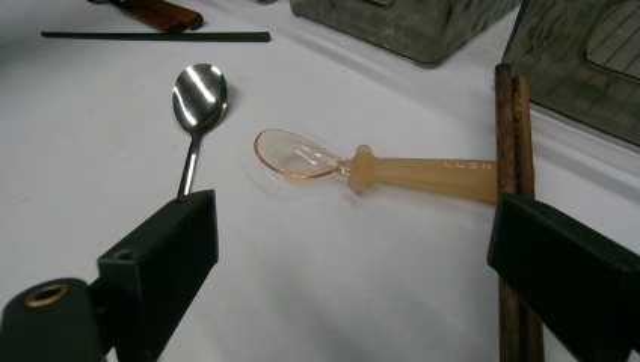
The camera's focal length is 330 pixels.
the surface at (548,260) distance from the orange plastic spoon at (421,172): 8 cm
the surface at (606,239) distance from the surface at (263,47): 25 cm
the surface at (607,181) distance from the surface at (544,261): 11 cm
